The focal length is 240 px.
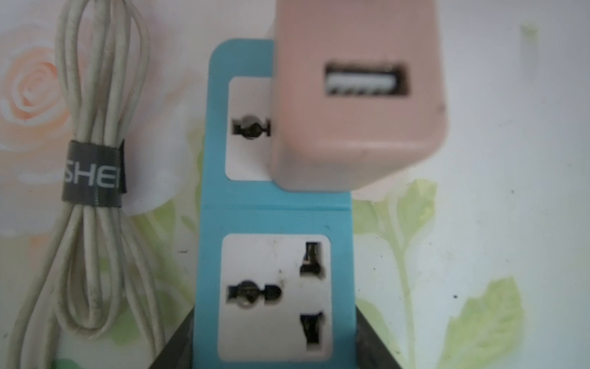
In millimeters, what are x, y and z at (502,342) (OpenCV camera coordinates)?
(92, 66, 120)

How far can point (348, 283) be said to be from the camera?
0.256 feet

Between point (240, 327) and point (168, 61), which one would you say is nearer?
point (240, 327)

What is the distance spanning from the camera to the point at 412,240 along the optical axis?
0.388ft

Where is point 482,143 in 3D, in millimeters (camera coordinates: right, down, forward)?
(91, -19, 126)

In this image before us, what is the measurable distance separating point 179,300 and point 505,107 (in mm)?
178

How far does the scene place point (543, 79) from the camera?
0.437ft

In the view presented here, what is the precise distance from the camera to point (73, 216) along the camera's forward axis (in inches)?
3.73

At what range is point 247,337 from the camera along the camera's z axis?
73 millimetres

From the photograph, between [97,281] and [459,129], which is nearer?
[97,281]

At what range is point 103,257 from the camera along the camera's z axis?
0.334ft

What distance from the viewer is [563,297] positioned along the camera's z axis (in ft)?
0.409

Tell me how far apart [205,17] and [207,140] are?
7.7cm

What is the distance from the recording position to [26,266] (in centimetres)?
9.8

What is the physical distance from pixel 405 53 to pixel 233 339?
0.082 metres

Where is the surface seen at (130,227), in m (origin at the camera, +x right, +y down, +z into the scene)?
(-0.073, 0.018, 0.104)

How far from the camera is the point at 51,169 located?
102 mm

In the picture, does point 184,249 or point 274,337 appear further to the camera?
point 184,249

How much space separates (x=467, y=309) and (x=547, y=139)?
8.8cm

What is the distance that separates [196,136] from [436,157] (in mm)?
115

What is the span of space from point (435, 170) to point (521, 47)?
79mm

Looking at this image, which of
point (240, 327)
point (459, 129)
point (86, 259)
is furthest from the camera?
point (459, 129)

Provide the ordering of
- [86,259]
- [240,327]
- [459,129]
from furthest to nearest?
[459,129] → [86,259] → [240,327]
